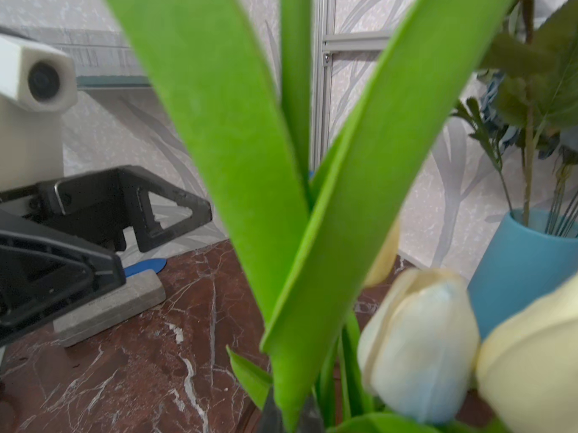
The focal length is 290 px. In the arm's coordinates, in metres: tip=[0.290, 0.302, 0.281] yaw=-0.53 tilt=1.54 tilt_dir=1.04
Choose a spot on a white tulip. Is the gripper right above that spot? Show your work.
White tulip: pixel (418, 342)
Going straight down, the gripper lands at: (283, 396)
Gap right in the image ≈ 0.036 m
Gap up in the image ≈ -0.006 m (measured parallel to the ground, though from here the point appears above the landing spot)
Image right, in the arm's axes = (cos(yaw), sin(yaw)) = (cos(-0.53), sin(-0.53)) = (0.863, -0.506)
Image up, in the arm's axes = (-sin(yaw), cos(yaw)) = (0.506, 0.863)
Move = gap right · image right + gap up · image up = 0.036 · (0.863, -0.506) + (-0.006) · (0.506, 0.863) = (0.028, -0.023) m
New position = tip + move = (0.290, 0.302) + (0.028, -0.023) = (0.318, 0.279) m
Length of the move = √(0.028² + (-0.023)²) = 0.036 m
Lined up (within 0.02 m)? 0.036 ≥ 0.02, so no
